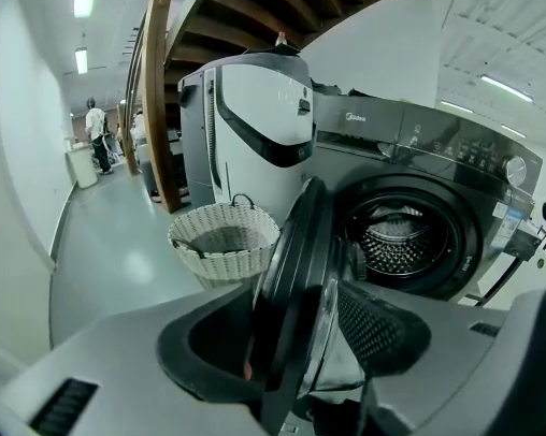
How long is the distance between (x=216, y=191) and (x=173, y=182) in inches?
34.01

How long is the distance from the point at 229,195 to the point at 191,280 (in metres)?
0.556

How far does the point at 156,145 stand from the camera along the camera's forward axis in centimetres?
116.6

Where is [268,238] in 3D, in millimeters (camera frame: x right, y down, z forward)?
(-23, 95, 739)

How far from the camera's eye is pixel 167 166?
1.316 meters

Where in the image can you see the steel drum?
(407,245)

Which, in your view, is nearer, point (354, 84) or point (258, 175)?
point (258, 175)

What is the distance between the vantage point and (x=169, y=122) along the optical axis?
1.495 m

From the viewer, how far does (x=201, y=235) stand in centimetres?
83.1

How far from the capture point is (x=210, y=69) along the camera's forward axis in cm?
55.3

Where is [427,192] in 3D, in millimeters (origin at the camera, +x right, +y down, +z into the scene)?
(358, -54, 278)

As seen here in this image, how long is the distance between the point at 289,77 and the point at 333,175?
1.667 feet

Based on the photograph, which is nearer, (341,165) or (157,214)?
(341,165)

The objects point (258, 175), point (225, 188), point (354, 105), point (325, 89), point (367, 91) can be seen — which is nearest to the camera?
point (354, 105)

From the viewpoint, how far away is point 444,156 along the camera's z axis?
0.703 feet

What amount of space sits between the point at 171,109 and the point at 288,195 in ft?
5.558

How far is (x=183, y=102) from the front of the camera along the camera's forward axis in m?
0.701

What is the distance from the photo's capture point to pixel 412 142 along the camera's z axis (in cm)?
25.0
